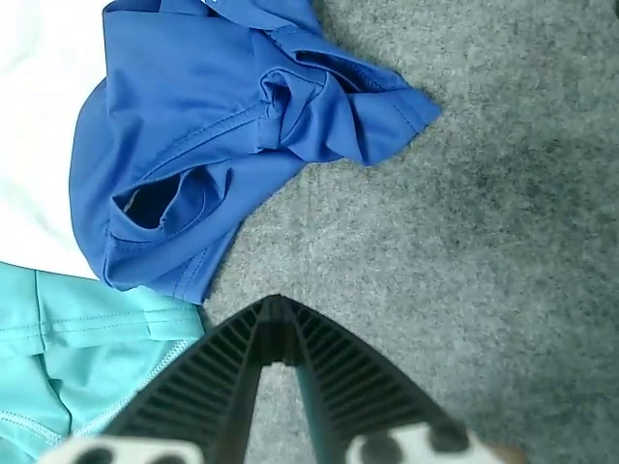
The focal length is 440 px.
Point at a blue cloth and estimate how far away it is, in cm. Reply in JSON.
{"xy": [222, 96], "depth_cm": 24.0}
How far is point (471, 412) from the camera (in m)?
0.23
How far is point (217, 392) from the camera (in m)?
0.09
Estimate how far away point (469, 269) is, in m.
0.23
